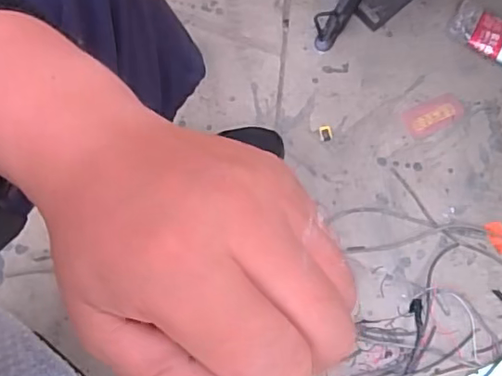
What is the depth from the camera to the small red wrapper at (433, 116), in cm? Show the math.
Opposite edges: (407, 128), (459, 102)
Physical size across the view ~ 8.8 cm
Size in the image = sqrt((459 - 407)**2 + (128 - 102)**2) = 58 px
Focal length ~ 540 px
Distance from the camera = focal length * physical size / size in the image = 540 * 8.8 / 58 = 81.9 cm
